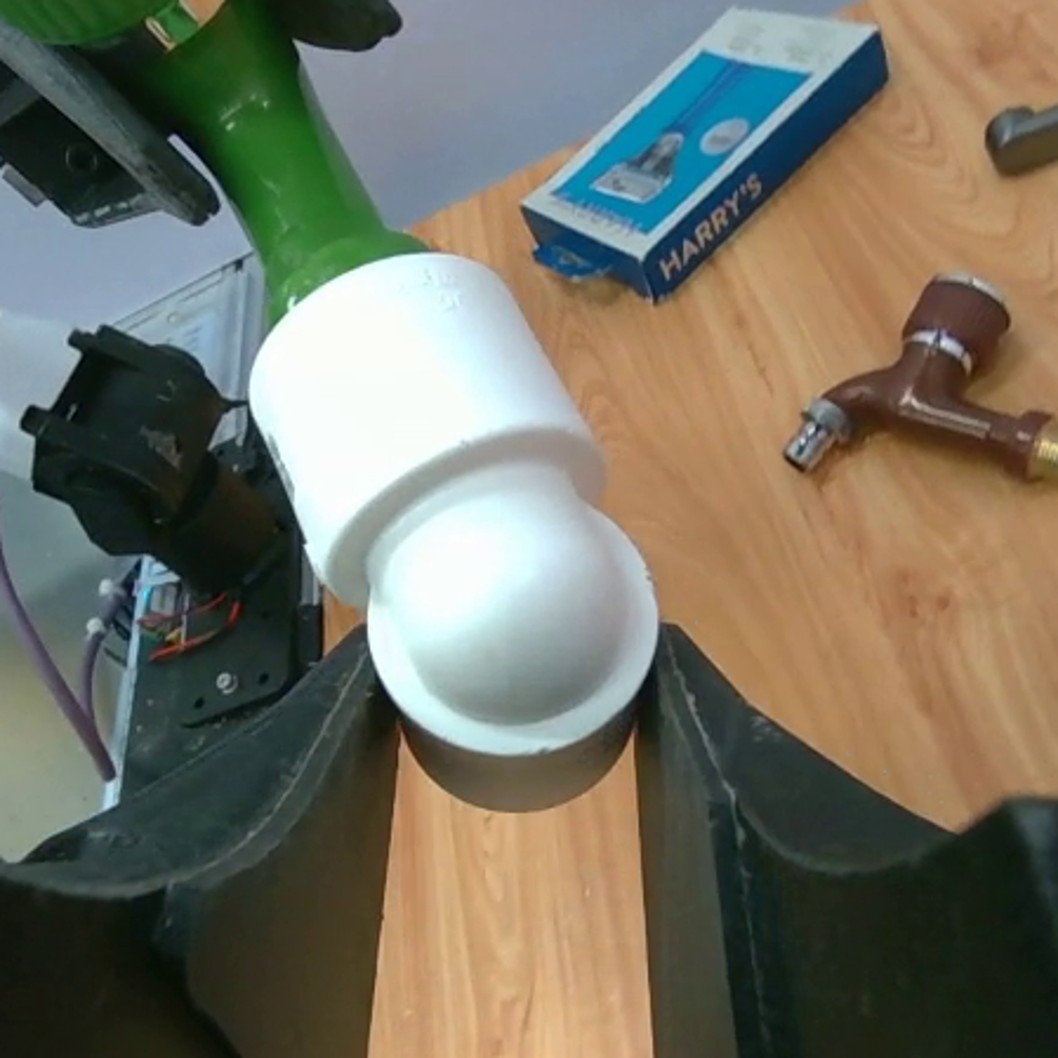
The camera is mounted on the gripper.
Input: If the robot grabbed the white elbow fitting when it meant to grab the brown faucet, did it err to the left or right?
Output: left
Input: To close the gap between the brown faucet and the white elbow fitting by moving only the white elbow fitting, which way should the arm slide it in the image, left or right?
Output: right
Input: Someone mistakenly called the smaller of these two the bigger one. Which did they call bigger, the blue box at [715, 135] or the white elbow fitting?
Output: the white elbow fitting
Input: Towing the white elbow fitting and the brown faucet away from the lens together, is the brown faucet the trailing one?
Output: no
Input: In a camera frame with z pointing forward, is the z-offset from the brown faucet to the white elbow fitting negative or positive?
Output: negative
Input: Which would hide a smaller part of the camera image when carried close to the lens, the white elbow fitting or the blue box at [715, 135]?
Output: the white elbow fitting
